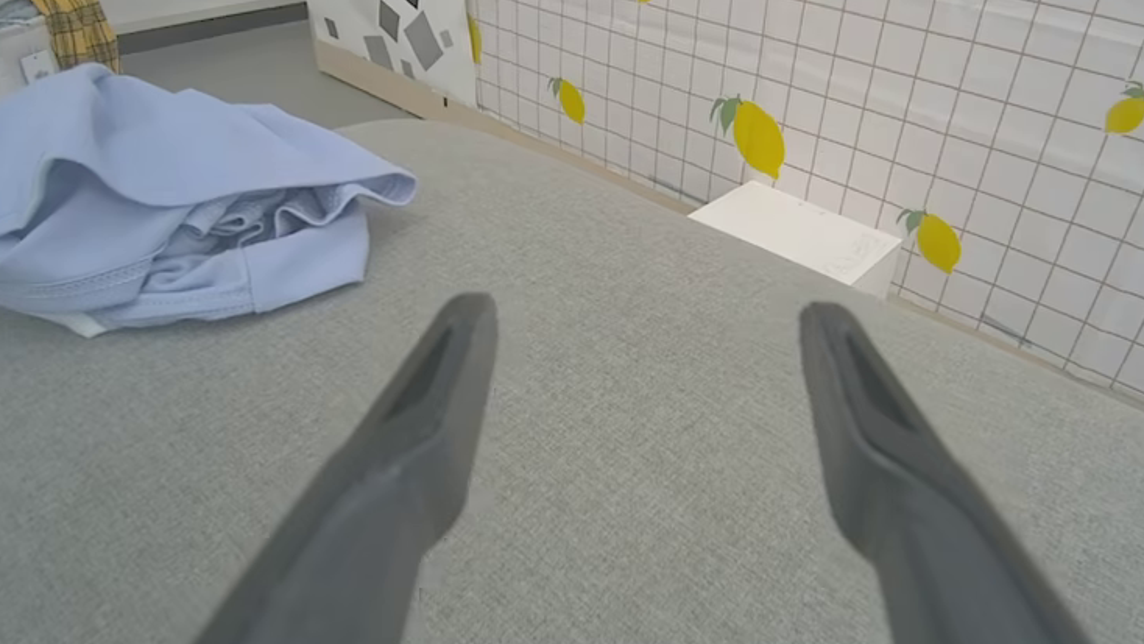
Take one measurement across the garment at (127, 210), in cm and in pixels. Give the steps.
True span ≈ 11.8 cm
Endpoints: (99, 331), (156, 87)
Apparent span = sqrt((156 - 99)^2 + (331 - 87)^2) = 251 px
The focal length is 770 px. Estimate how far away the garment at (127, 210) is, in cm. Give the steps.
Distance from the camera = focal length * true span / apparent span = 770 * 11.8 / 251 = 36.2 cm
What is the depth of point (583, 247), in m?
0.45
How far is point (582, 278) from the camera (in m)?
0.41
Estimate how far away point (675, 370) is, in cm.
34.8
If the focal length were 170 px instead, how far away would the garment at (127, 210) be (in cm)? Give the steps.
Distance from the camera = focal length * true span / apparent span = 170 * 11.8 / 251 = 8.0 cm
